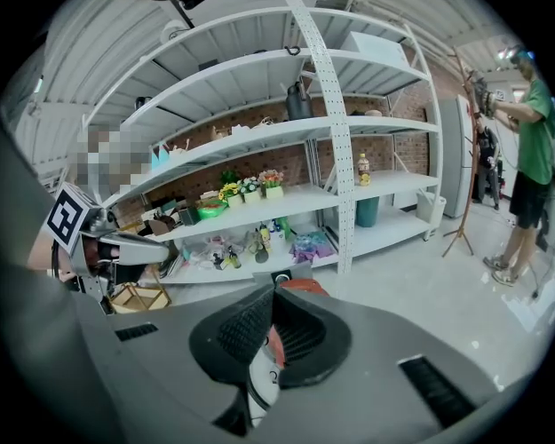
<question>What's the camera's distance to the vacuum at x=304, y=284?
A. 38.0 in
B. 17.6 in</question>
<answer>B</answer>
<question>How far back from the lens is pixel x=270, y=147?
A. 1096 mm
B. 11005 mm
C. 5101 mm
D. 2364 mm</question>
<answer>A</answer>
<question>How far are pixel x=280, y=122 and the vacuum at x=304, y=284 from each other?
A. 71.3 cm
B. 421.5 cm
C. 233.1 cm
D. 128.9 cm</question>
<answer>D</answer>
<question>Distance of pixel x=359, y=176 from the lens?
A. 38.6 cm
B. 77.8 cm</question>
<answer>B</answer>
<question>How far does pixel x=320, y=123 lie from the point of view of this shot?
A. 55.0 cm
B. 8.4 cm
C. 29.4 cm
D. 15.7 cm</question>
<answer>A</answer>
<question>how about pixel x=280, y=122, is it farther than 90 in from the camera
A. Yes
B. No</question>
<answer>B</answer>
